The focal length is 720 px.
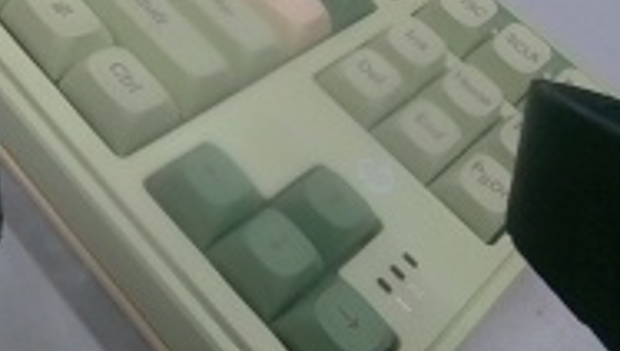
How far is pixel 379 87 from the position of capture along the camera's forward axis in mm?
182

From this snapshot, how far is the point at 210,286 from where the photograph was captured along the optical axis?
0.140 meters

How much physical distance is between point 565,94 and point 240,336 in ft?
0.238

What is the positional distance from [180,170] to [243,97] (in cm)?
3.2

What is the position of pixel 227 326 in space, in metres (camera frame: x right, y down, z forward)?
(-0.016, 0.028, 0.138)

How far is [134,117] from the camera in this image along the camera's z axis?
0.485ft

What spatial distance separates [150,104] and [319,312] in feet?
0.180

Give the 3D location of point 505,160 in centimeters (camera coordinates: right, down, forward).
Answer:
(4.7, -0.4, 18.6)

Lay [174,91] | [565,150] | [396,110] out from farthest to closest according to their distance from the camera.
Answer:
[396,110] → [174,91] → [565,150]

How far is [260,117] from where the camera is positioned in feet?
0.555

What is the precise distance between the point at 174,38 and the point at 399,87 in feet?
0.192

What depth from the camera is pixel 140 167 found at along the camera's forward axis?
0.150 meters

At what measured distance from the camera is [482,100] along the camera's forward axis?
0.190m

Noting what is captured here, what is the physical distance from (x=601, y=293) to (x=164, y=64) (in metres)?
0.103

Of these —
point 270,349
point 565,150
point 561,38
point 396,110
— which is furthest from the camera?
point 561,38

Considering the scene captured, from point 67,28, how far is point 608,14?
0.847 ft

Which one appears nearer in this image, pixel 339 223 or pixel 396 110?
pixel 339 223

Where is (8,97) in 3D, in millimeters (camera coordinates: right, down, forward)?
(-65, -16, 147)

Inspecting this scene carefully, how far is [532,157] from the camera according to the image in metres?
0.101

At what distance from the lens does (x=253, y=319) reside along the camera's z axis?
14.0 cm

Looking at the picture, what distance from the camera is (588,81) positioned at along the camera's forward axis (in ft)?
0.685

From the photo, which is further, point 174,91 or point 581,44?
point 581,44

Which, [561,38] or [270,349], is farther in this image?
[561,38]
